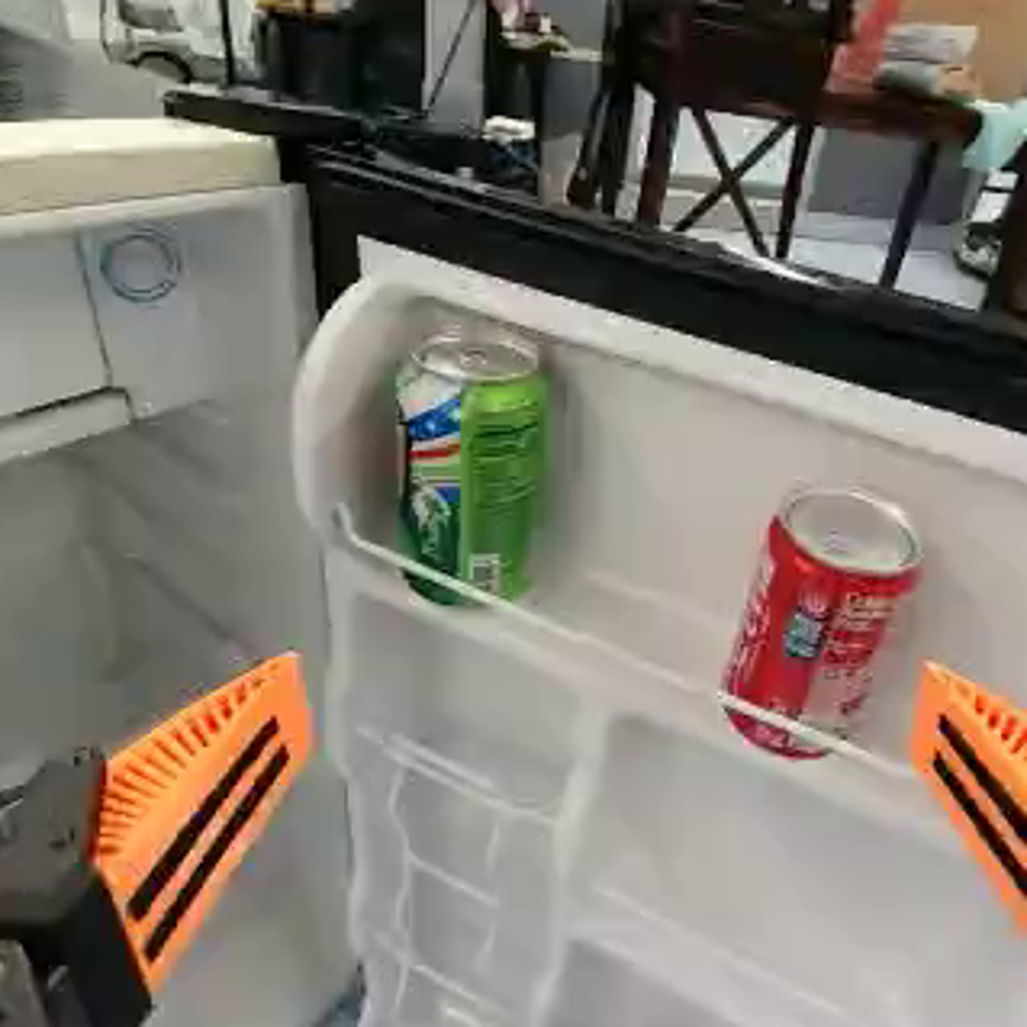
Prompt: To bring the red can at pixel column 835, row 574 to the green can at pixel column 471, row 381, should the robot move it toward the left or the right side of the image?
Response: left

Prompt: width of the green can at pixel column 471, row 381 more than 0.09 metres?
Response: nope

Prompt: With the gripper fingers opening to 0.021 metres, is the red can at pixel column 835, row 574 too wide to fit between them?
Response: yep

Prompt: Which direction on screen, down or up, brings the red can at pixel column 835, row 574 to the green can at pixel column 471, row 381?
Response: up

